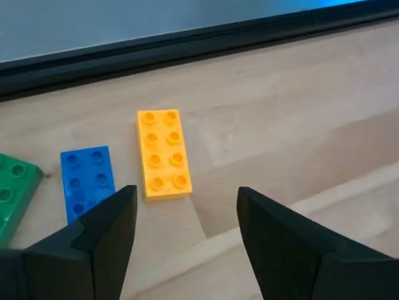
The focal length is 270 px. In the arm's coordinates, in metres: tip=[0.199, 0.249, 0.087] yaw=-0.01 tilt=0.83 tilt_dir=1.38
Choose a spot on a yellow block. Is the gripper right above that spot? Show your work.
Yellow block: at (163, 153)
Spot straight below the gripper: (152, 236)
Offset right in the picture ≈ 0.002 m
Offset up in the picture ≈ 0.053 m
Picture right, in the arm's axes = (cos(yaw), sin(yaw)) = (cos(-0.01), sin(-0.01)) = (1.000, -0.010)
Picture up, in the arm's axes = (-sin(yaw), cos(yaw)) = (0.010, 1.000)
Move = offset right × picture right + offset up × picture up = 0.002 × (1.000, -0.010) + 0.053 × (0.010, 1.000) = (0.003, 0.053) m
Goal = tip + move = (0.199, 0.249) + (0.003, 0.053) = (0.202, 0.302) m
Length of the move = √(0.003² + 0.053²) = 0.053 m
Lined up (within 0.02 m)? 0.053 ≥ 0.02, so no
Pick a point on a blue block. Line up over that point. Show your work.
Blue block: at (87, 180)
Spot straight below the gripper: (152, 236)
Offset right in the picture ≈ -0.046 m
Offset up in the picture ≈ 0.029 m
Picture right, in the arm's axes = (cos(yaw), sin(yaw)) = (cos(-0.01), sin(-0.01)) = (1.000, -0.010)
Picture up, in the arm's axes = (-sin(yaw), cos(yaw)) = (0.010, 1.000)
Move = offset right × picture right + offset up × picture up = -0.046 × (1.000, -0.010) + 0.029 × (0.010, 1.000) = (-0.046, 0.029) m
Goal = tip + move = (0.199, 0.249) + (-0.046, 0.029) = (0.153, 0.278) m
Length of the move = √((-0.046)² + 0.029²) = 0.054 m
Lined up already (within 0.02 m)? 0.054 ≥ 0.02, so no
